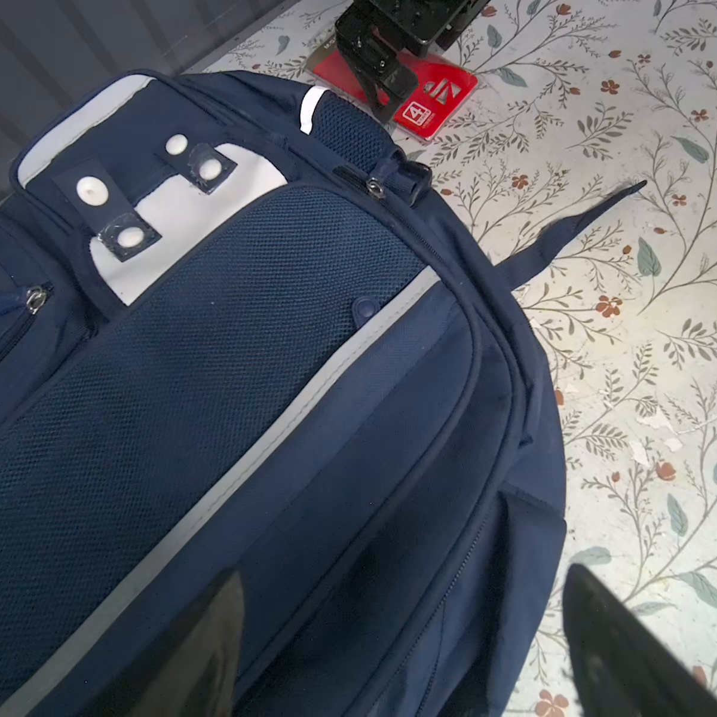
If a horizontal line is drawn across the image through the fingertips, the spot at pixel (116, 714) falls below it.
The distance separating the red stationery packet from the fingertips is 0.411 meters.
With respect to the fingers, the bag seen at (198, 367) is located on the left.
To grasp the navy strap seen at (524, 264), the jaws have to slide right.
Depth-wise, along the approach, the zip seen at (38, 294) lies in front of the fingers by 0.150 meters.
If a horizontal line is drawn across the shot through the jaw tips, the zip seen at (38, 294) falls above it.
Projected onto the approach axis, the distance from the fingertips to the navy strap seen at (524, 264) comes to 0.257 meters.
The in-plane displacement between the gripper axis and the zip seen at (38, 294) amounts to 0.194 meters left and 0.019 meters up.
